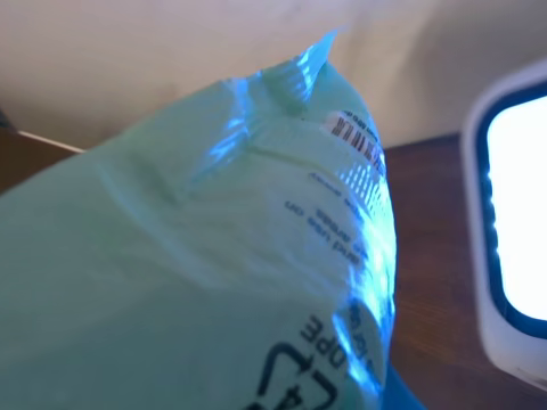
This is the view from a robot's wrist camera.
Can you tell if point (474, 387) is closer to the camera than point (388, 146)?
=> Yep.
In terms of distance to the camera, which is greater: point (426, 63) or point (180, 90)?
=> Point (180, 90).
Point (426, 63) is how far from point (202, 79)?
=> 174 millimetres.
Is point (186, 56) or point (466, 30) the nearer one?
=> Point (466, 30).
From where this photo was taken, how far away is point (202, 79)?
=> 297 millimetres.
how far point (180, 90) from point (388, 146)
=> 190 millimetres.
